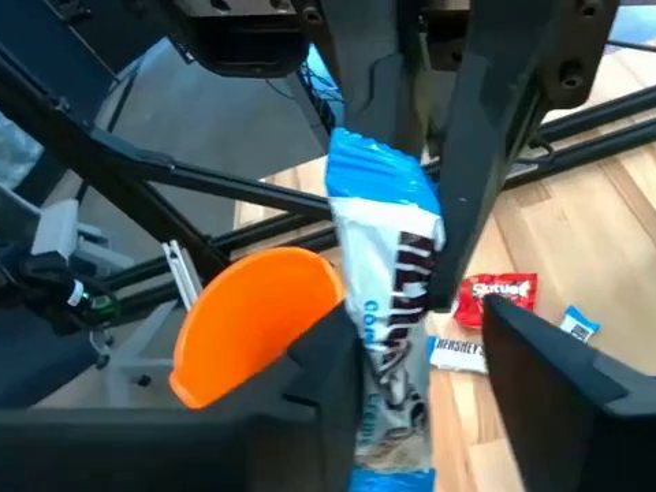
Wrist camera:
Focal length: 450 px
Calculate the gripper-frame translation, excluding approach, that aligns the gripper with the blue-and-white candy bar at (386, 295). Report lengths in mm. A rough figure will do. left: 12 millimetres and up: 16 millimetres
